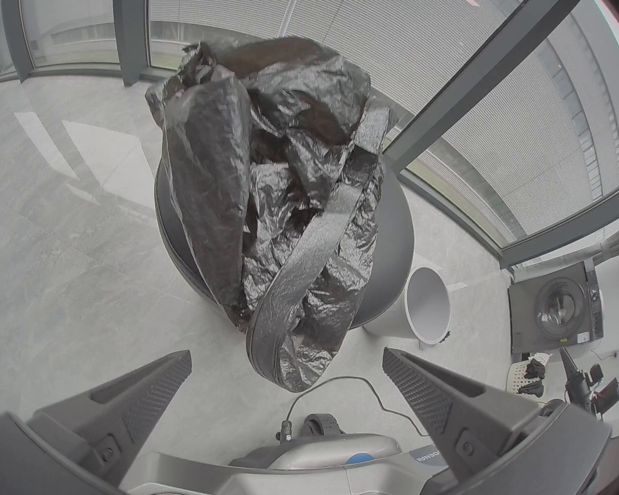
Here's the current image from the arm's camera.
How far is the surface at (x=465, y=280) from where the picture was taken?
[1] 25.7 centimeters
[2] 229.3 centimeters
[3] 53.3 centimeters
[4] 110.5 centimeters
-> 4
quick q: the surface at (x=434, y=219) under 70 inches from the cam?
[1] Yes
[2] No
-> 1
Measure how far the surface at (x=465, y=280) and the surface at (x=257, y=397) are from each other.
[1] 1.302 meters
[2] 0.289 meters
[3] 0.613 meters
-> 1
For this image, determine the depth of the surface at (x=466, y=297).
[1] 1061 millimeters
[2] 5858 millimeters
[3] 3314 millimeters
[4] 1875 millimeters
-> 1
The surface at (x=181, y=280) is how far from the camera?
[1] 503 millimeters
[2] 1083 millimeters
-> 1
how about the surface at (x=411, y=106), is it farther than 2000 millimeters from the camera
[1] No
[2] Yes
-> 1
